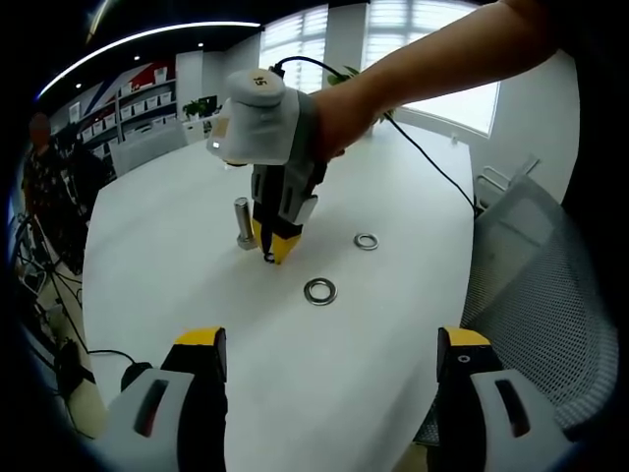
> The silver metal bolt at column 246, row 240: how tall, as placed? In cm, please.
6.7 cm
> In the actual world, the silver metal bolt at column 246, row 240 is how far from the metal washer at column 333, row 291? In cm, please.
13.2 cm
